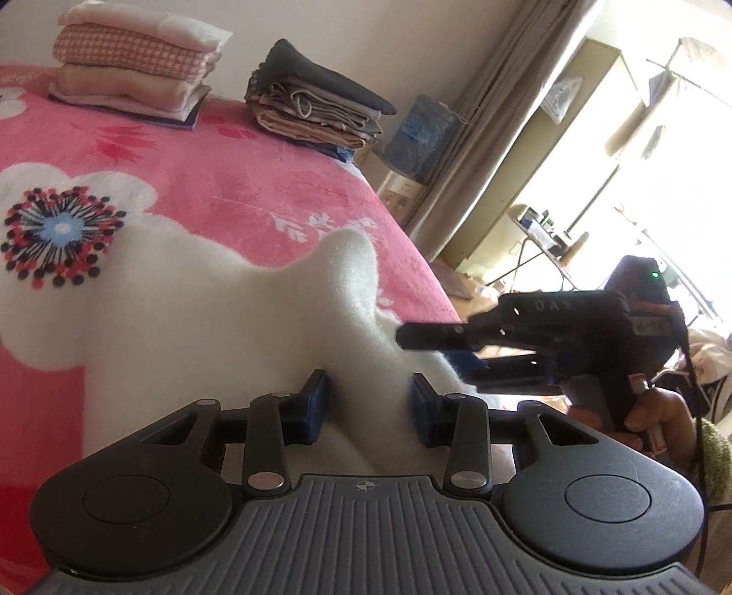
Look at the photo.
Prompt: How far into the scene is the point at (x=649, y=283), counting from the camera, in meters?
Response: 0.171 meters or so.

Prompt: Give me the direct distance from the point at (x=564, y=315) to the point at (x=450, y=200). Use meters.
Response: Close to 1.492 meters.

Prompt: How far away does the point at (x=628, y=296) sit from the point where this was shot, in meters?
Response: 0.177 meters or so.

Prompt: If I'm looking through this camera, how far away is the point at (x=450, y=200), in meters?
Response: 1.548 meters, roughly.

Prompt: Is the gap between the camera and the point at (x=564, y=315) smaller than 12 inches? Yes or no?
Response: Yes

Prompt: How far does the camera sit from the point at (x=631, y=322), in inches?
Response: 6.4 inches, roughly.

